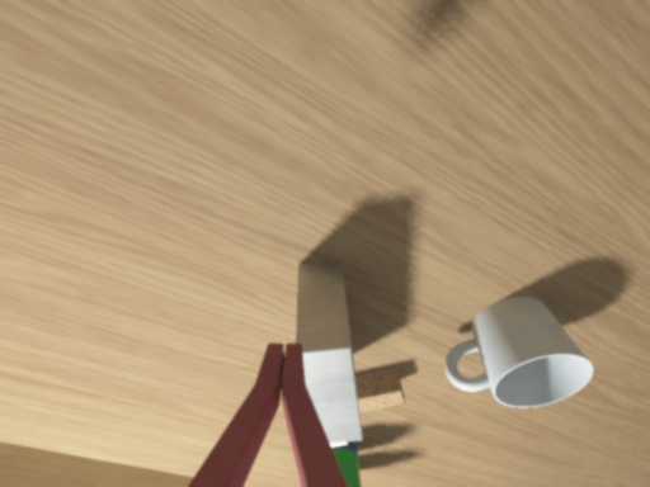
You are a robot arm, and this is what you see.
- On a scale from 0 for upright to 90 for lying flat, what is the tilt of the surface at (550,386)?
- ~3°
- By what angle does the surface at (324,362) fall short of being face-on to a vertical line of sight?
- ~0°
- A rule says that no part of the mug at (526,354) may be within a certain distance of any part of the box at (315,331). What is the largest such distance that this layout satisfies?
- ~74 mm
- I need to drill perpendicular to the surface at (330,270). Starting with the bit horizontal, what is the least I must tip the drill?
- ~0°
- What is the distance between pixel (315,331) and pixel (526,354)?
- ~154 mm
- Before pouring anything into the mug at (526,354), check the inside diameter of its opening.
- ~68 mm
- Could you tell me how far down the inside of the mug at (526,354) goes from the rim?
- ~55 mm
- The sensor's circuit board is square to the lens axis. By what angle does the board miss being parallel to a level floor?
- ~38°
